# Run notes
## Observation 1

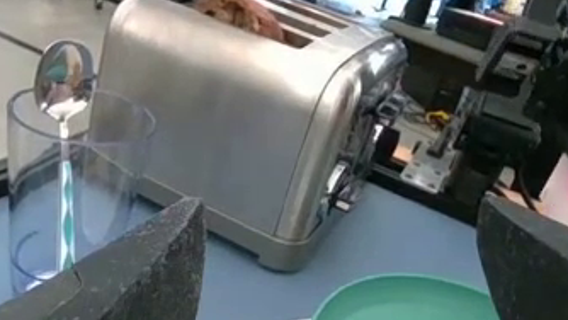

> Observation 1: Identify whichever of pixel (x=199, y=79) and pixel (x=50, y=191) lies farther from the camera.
pixel (x=199, y=79)
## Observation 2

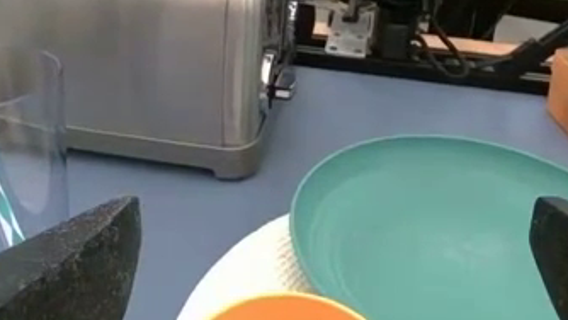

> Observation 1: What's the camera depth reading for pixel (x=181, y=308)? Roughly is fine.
9 centimetres
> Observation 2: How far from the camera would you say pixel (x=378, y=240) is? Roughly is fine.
40 centimetres
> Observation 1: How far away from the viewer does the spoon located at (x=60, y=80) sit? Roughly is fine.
34 centimetres
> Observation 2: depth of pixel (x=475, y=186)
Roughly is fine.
45 centimetres
